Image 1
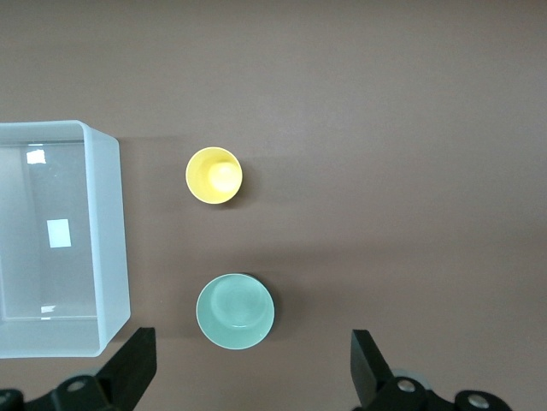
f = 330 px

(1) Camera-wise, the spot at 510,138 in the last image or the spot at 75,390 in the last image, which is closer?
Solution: spot at 75,390 in the last image
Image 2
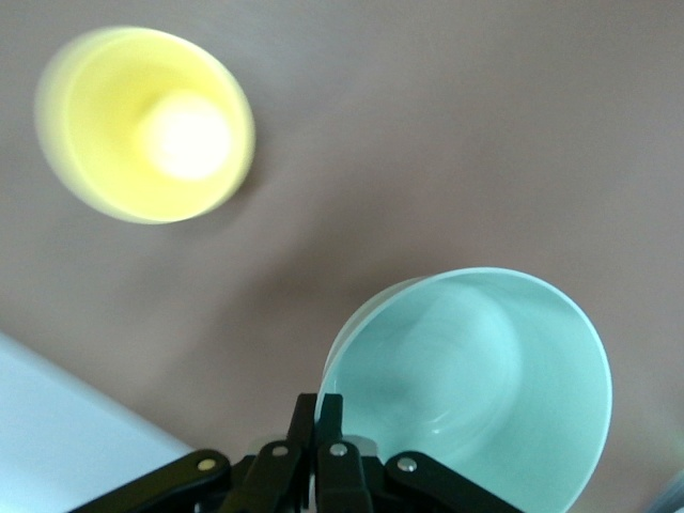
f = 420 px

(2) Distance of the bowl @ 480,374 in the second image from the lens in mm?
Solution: 202
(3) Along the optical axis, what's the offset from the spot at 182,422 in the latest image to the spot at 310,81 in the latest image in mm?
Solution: -44
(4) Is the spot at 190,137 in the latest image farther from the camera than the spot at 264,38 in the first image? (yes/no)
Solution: No
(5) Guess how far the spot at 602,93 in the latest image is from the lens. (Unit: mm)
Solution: 274
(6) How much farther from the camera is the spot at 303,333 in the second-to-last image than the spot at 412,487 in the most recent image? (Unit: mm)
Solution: 450
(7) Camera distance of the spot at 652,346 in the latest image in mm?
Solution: 345
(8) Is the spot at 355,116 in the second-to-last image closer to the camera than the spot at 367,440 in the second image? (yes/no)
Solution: No
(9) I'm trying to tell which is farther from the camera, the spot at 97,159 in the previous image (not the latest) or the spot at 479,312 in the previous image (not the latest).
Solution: spot at 479,312 in the previous image (not the latest)
